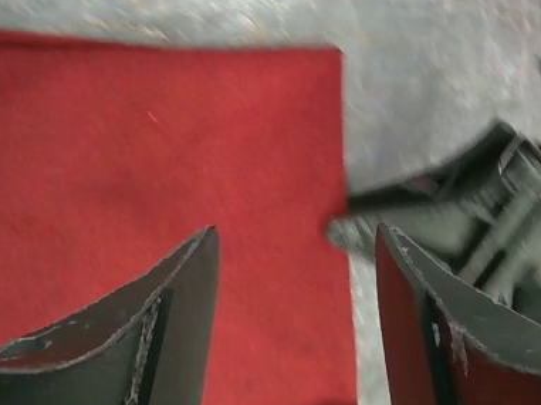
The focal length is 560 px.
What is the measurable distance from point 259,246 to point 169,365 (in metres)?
0.227

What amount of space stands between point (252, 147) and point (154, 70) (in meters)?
0.070

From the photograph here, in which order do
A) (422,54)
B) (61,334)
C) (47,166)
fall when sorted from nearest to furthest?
(61,334)
(47,166)
(422,54)

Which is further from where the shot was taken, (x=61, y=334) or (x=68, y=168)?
(x=68, y=168)

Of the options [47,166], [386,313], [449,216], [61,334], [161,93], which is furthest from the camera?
[449,216]

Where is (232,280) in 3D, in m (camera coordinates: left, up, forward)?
(0.021, -0.044, 0.318)

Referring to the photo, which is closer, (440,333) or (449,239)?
(440,333)

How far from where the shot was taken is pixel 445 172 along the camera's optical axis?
13.39 inches

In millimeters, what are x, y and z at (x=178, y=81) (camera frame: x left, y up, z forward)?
(46, 60, 277)

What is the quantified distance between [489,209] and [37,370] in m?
0.281

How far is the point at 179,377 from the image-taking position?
0.105 metres

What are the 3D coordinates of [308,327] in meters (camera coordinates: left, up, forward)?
(-0.025, -0.080, 0.360)

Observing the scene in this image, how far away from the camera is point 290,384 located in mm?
358

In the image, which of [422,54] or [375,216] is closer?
[375,216]

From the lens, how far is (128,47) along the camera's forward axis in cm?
26.1

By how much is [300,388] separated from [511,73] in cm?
33.7

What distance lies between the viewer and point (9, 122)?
9.14 inches

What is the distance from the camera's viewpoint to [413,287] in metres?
0.102

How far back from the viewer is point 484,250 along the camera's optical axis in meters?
0.302

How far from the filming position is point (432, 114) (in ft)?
1.389

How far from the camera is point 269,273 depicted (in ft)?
1.092

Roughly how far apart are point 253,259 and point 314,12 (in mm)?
153

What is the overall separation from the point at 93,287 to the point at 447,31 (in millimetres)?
321
